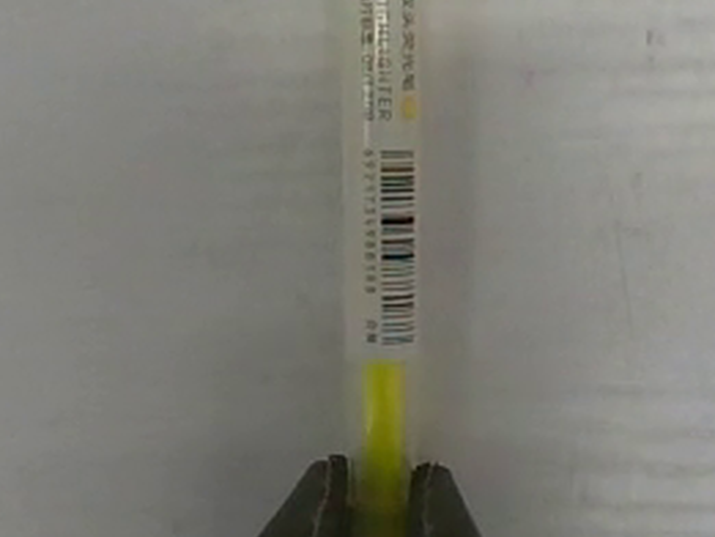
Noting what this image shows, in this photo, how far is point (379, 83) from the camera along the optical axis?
143mm

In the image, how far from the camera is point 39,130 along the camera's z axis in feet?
0.489

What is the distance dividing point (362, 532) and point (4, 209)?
2.61 inches

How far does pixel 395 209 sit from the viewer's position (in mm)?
145

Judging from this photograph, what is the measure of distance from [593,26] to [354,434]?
2.49 inches

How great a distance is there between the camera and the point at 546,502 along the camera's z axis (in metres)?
0.147

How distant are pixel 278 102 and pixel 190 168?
15 mm

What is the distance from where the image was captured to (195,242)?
0.487 ft

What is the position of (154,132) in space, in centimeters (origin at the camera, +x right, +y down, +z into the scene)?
(-2.7, -1.8, 14.8)

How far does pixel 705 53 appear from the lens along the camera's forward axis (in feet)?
0.459

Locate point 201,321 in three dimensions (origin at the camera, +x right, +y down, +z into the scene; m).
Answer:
(-0.021, 0.008, 0.150)

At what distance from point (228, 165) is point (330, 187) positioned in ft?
0.046

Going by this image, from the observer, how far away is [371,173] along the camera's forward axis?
0.474ft

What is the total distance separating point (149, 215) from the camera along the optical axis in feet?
0.488

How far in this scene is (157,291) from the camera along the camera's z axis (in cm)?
15.0

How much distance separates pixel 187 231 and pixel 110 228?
11 millimetres

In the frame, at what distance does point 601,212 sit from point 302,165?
1.59 inches

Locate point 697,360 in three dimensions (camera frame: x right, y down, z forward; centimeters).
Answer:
(4.6, 1.2, 14.4)
